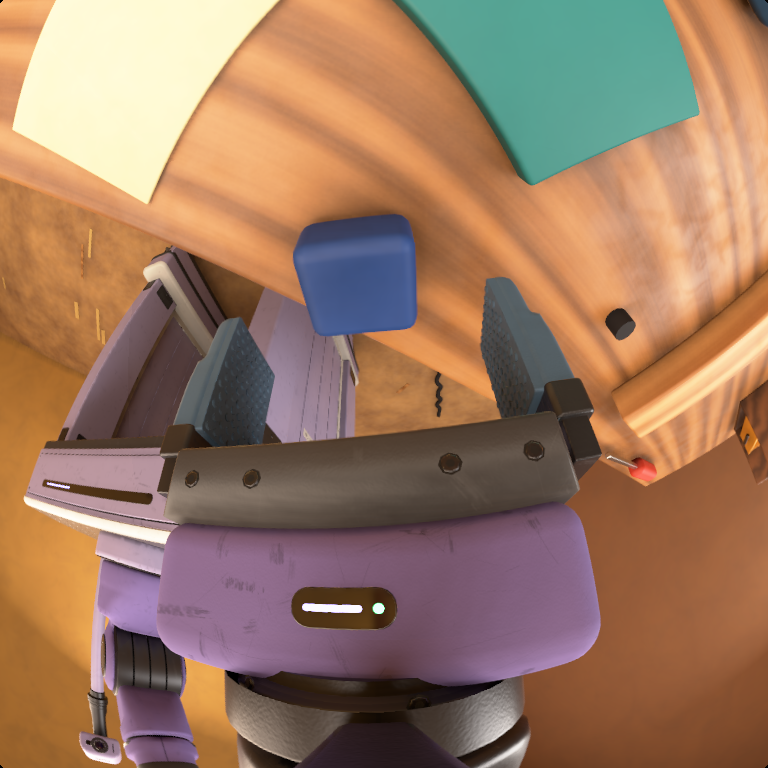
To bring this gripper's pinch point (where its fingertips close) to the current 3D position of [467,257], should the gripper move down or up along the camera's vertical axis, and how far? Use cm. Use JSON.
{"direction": "up", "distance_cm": 5.5}

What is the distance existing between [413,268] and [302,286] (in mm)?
56

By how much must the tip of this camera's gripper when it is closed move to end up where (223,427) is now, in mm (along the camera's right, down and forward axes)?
(-46, 36, -31)

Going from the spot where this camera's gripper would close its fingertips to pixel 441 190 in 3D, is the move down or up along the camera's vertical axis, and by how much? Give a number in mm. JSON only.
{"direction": "up", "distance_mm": 80}

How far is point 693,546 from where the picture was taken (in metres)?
1.050

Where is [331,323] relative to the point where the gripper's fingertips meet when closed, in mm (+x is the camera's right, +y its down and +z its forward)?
(-21, -11, 43)

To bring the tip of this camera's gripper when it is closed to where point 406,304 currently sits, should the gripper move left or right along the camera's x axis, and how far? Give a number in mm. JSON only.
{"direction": "right", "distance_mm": 19}

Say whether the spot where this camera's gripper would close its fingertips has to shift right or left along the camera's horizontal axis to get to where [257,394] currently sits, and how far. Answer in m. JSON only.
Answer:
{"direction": "left", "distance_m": 0.044}

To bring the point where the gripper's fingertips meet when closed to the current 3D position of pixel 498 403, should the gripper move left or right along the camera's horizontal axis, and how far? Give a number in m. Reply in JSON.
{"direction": "right", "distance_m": 0.050}

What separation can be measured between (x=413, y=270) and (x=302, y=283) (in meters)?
0.055

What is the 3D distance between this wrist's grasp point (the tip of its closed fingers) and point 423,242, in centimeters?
8.1

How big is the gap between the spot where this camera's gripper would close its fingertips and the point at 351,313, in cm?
4.2

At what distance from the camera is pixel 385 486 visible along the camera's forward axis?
0.062 meters

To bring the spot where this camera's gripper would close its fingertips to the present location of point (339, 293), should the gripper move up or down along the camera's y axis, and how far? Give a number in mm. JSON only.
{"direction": "up", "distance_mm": 24}

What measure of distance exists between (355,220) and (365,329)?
59mm

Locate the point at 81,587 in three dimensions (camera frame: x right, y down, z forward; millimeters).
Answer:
(-1507, 1014, 883)

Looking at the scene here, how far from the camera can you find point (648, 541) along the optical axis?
1302 millimetres

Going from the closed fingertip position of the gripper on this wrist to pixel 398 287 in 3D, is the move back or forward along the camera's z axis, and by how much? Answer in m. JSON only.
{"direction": "forward", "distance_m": 0.026}

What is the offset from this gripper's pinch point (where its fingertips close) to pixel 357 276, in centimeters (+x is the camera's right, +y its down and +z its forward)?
(-0.5, -3.0, 2.0)

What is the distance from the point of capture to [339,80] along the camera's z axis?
10.1cm
